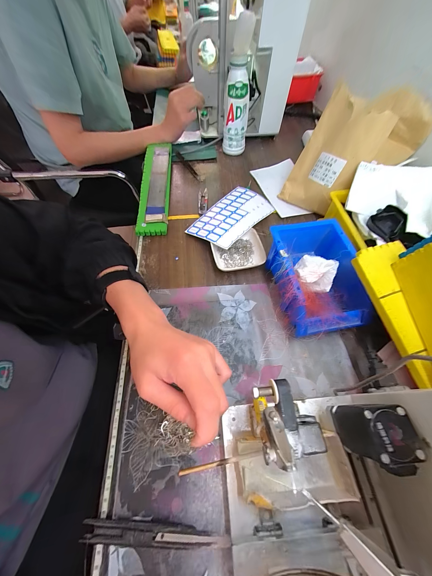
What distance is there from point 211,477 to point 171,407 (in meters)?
0.149

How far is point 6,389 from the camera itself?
250 mm

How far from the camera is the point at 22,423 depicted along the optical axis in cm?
27.0

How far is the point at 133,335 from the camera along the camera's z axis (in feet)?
0.702

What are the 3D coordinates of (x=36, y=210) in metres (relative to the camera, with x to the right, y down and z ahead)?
(-0.242, -0.104, 0.268)

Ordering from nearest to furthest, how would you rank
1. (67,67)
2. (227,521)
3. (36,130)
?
(227,521) → (67,67) → (36,130)

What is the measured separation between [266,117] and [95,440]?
0.999 meters

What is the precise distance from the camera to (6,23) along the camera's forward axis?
389 mm

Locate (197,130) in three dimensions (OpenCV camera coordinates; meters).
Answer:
(-0.062, -0.532, 0.674)

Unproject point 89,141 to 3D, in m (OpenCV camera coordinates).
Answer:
(-0.357, -0.413, 0.563)

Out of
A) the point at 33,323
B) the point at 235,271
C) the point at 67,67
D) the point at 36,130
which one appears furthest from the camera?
the point at 36,130

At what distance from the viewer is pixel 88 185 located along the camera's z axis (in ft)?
2.327

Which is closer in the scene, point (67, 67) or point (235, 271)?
point (235, 271)

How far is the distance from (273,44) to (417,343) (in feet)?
2.344

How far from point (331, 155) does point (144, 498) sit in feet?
2.049

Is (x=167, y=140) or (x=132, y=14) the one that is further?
(x=132, y=14)

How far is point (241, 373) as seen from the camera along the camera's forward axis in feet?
0.987

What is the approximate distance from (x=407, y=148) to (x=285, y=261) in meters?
0.413

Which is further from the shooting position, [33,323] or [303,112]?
[303,112]

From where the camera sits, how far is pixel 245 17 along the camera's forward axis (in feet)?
1.383

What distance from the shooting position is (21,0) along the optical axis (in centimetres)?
36.9

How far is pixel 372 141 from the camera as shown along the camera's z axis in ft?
1.176

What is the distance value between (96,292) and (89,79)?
2.256 feet
